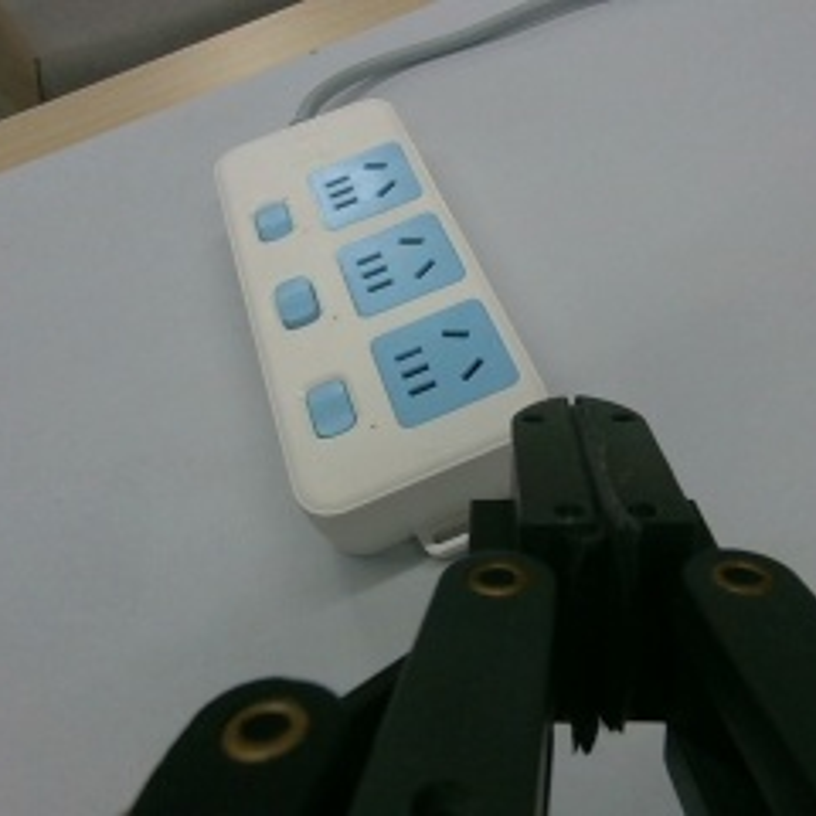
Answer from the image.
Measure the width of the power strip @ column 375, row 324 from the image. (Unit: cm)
7.0 centimetres.
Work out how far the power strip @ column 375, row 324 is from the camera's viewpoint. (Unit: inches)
8.4 inches.
